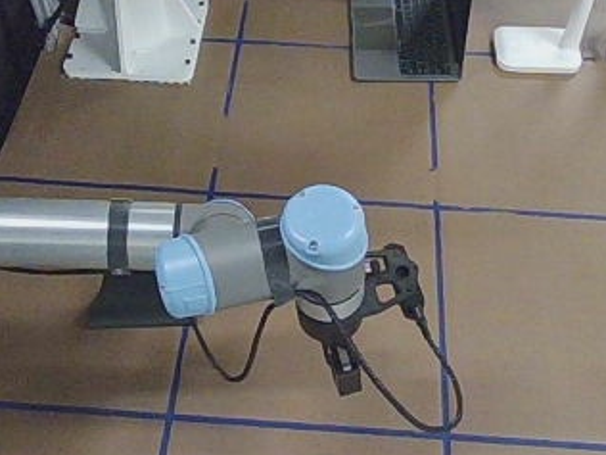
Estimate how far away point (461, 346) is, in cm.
108.6
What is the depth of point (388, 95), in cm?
139.5
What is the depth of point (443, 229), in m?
1.213
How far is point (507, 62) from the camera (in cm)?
144.0
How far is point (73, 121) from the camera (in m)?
1.352
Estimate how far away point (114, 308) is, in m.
1.099
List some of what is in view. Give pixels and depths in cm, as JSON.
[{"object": "white desk lamp", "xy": [559, 48], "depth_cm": 144.2}]
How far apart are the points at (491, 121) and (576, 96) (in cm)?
19.0
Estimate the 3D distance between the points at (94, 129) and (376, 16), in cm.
63.4
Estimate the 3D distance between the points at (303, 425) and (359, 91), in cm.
68.0
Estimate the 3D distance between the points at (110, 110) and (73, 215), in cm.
67.4
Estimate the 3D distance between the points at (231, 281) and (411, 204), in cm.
66.8
